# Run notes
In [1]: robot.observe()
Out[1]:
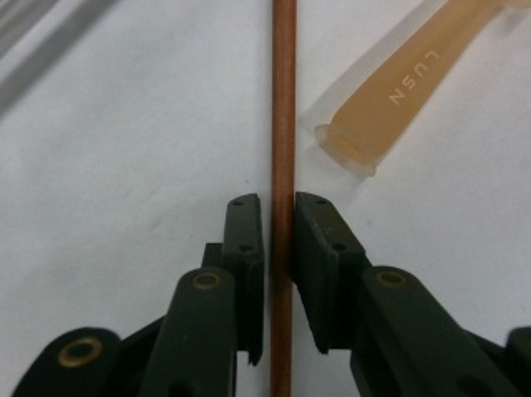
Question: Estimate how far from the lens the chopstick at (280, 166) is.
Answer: 10.7 cm

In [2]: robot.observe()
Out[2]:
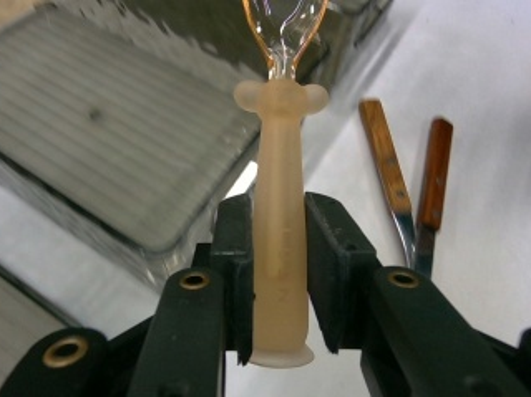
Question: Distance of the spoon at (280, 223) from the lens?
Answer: 8.3 cm

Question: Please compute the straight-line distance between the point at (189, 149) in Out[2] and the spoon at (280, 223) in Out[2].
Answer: 17.7 cm

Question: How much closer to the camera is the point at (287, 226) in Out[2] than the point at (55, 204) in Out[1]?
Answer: 2.1 cm

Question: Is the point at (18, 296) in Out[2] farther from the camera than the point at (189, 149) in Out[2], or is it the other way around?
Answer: The point at (189, 149) in Out[2]

